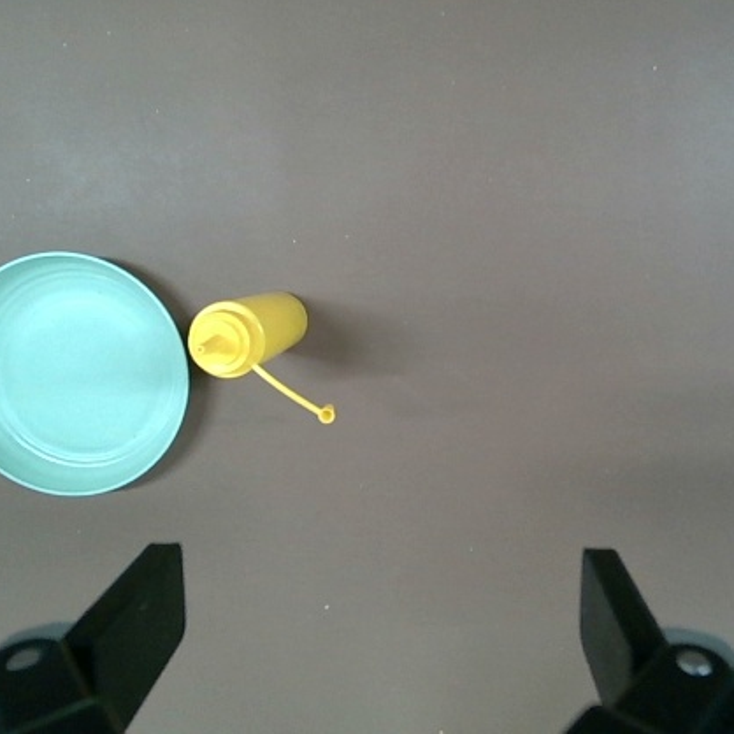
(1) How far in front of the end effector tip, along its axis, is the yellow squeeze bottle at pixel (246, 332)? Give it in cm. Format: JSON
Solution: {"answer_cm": 25.3}
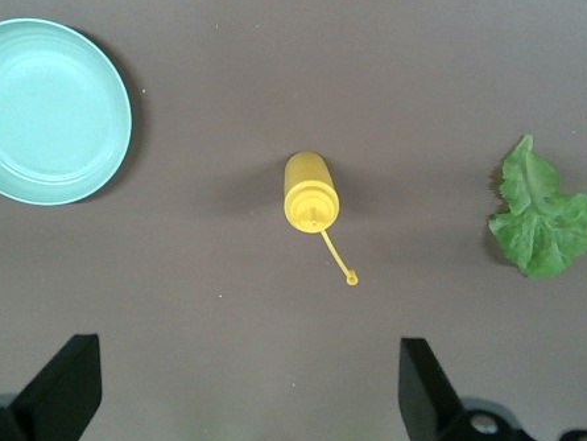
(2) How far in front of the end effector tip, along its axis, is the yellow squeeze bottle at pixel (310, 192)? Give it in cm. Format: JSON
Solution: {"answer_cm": 27.2}
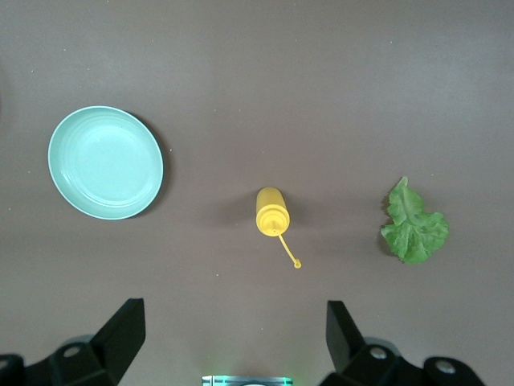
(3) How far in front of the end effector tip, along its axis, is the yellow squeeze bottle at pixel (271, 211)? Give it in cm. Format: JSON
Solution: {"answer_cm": 27.3}
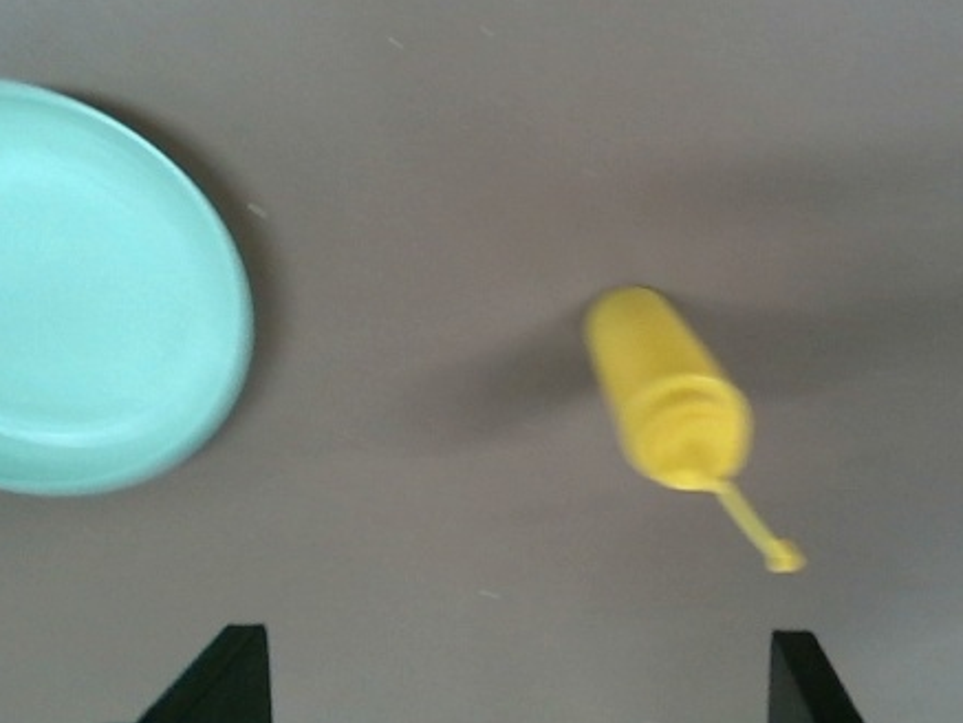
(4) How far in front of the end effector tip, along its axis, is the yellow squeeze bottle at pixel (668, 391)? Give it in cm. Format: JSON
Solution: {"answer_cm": 17.1}
